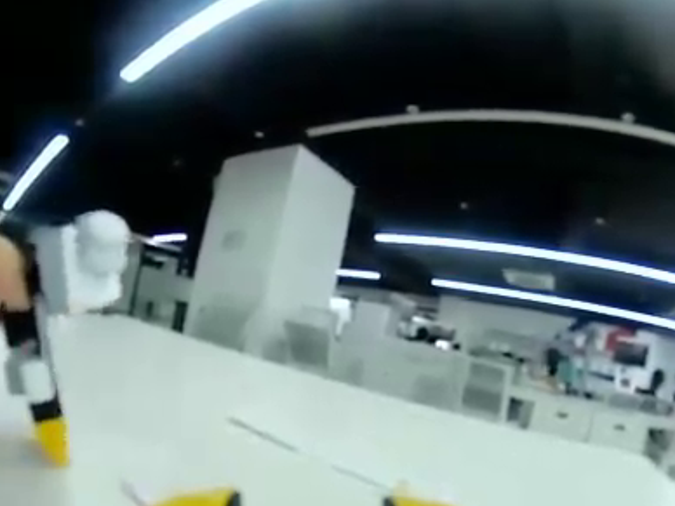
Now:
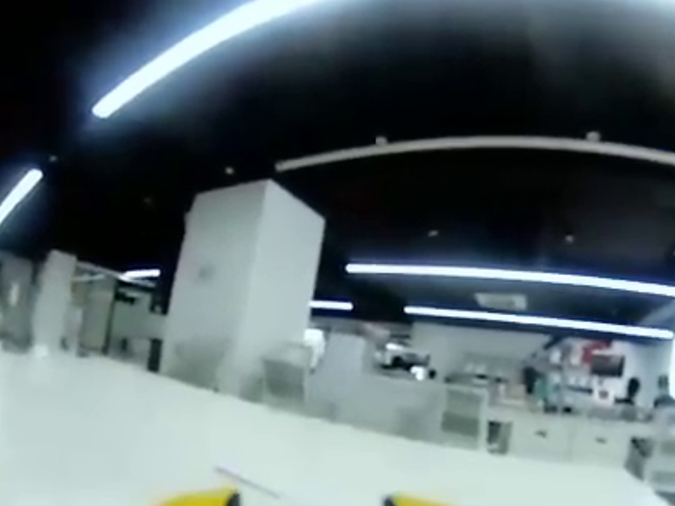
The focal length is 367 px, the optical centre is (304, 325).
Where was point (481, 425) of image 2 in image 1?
[502, 401]
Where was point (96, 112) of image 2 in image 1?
[123, 76]
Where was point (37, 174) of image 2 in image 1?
[63, 140]
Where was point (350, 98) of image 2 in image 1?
[382, 66]
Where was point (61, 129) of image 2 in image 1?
[88, 96]
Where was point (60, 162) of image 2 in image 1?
[86, 127]
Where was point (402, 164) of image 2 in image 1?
[433, 134]
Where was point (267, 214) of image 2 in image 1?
[296, 180]
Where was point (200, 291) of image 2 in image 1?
[227, 256]
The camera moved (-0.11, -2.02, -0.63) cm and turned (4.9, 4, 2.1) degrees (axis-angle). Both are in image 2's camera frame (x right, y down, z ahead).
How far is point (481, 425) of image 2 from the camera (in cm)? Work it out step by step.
Same point in image 1: (502, 401)
Lens distortion: too large to triangulate
Depth ≈ 180.9 cm
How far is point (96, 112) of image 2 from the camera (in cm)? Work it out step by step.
Same point in image 1: (123, 76)
Lens distortion: too large to triangulate
Depth ≈ 213.4 cm
